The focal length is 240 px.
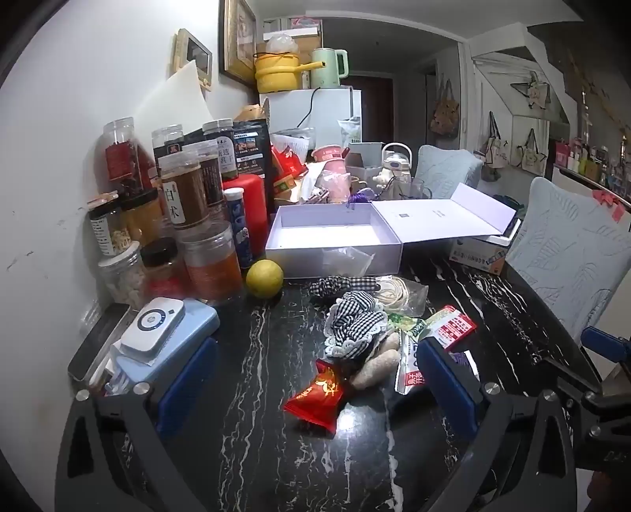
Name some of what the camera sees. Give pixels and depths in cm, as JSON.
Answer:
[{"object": "blue box", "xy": [176, 341], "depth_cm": 24.4}, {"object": "black marble table", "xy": [276, 452], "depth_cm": 16.9}, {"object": "open lavender box", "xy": [335, 239], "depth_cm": 51.6}, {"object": "red canister", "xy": [249, 212], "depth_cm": 42.1}, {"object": "red snack packet", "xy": [315, 397], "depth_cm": 18.9}, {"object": "lemon", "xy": [264, 278], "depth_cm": 33.3}]

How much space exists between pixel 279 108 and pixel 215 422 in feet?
4.084

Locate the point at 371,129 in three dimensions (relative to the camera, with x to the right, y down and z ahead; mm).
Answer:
(942, -2254, 3461)

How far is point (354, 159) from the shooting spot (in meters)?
0.728

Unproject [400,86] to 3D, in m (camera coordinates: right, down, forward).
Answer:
(1.369, -2.869, 2.889)

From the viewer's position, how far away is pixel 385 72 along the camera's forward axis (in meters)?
2.840

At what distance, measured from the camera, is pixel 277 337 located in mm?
295

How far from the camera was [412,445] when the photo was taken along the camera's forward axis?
0.164 metres

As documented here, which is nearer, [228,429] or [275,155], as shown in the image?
[228,429]

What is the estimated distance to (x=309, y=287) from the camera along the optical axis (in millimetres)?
382

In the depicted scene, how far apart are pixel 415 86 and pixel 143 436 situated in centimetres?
392.9

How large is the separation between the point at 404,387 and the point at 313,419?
0.276 feet

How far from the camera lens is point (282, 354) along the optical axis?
271 mm

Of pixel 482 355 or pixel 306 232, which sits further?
pixel 306 232

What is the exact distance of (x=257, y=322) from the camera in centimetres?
31.9

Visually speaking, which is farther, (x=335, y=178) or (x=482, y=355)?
(x=335, y=178)

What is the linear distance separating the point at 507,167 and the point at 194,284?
8.664 ft

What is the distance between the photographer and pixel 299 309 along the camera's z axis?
1.113ft
